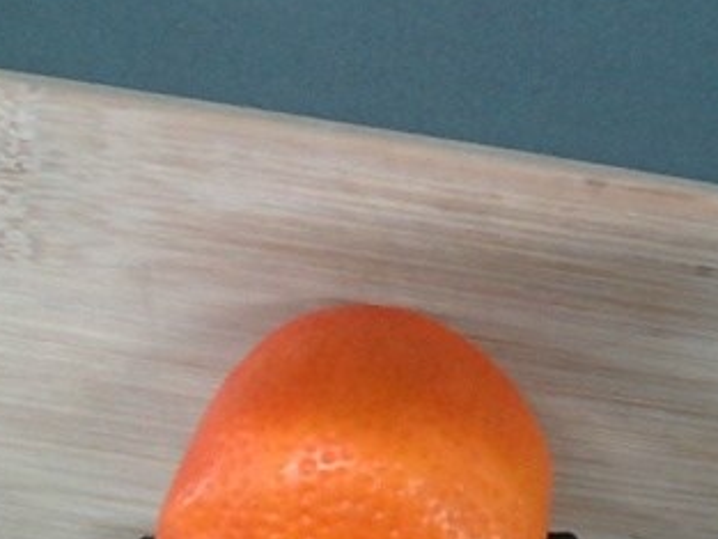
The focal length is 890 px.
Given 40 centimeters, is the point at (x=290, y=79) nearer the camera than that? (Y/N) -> Y
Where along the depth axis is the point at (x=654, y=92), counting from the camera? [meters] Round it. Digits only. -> 0.17
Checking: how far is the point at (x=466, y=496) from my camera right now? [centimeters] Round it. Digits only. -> 13
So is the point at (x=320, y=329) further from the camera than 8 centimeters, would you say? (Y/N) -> Y
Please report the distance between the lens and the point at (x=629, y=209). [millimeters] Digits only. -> 166
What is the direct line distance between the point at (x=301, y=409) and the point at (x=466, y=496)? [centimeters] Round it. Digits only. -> 3
